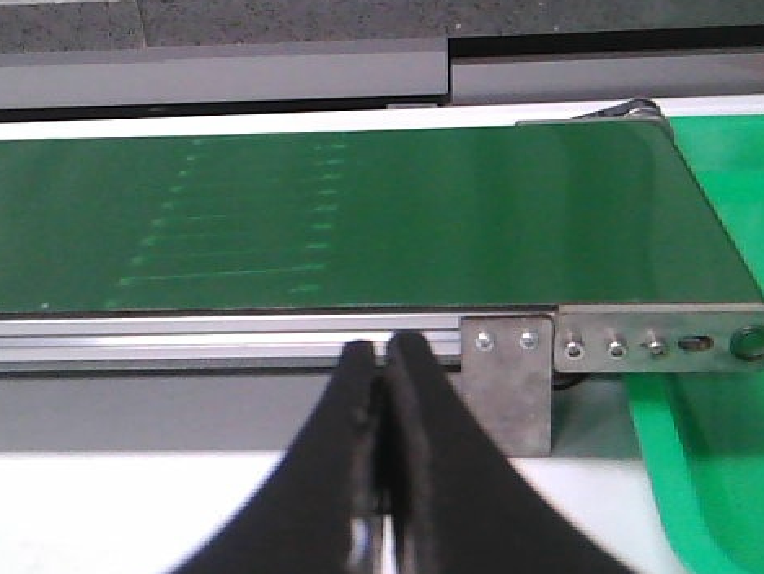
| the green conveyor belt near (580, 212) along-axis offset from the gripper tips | 21.7 cm |
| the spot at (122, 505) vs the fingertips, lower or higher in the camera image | lower |
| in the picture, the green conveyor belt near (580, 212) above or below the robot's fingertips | above |
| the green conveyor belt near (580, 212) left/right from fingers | right by 8.2 cm |
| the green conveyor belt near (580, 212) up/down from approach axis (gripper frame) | down by 6.2 cm |
